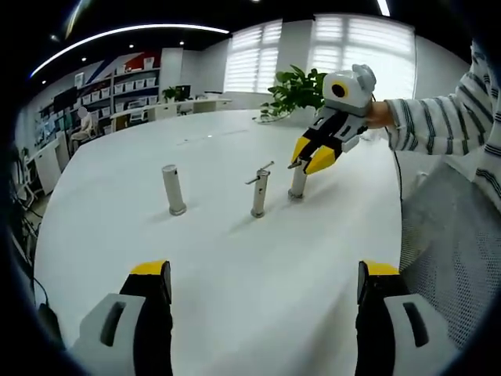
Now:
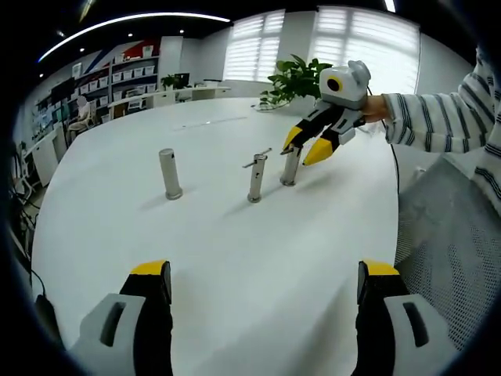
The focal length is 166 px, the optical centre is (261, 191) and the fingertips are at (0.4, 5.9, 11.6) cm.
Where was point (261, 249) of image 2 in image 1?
[266, 263]
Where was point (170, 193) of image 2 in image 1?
[173, 208]
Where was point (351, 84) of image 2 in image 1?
[356, 90]
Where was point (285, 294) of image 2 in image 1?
[288, 303]
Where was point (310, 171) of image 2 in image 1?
[314, 183]
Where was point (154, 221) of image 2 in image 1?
[158, 236]
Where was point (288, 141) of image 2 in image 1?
[296, 154]
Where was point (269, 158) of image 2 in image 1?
[272, 173]
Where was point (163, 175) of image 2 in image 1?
[167, 191]
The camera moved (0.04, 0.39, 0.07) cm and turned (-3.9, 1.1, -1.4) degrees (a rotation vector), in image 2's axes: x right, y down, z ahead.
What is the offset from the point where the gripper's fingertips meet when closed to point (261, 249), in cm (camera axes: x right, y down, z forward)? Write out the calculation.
In image 1: (266, 263)
Lens distortion: small
With the camera's turn undone = (266, 263) rotated by (3.9, -1.1, 1.4) degrees = (261, 250)
Shift in y = 250 - 249 = 1 px, too small to triangulate
Depth by eye ≈ 16.3 cm
Right of the camera ≈ -0.1 cm
Down from the camera ≈ 6.0 cm
From the fingertips = (right, down, depth) - fingertips = (-0.1, 6.0, 16.3) - (0.4, 5.9, 11.6) = (-0.5, 0.1, 4.7) cm
If I closed now, would that point be between the fingertips? no
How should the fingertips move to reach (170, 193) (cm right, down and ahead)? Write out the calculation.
In image 1: (173, 208)
Lens distortion: too large to triangulate
Depth by eye ≈ 19.5 cm
Right of the camera ≈ -12.1 cm
Down from the camera ≈ 0.2 cm
From the fingertips = (right, down, depth) - fingertips = (-12.1, 0.2, 19.5) - (0.4, 5.9, 11.6) = (-12.5, -5.7, 7.9) cm
If I closed now, would that point be between the fingertips? no
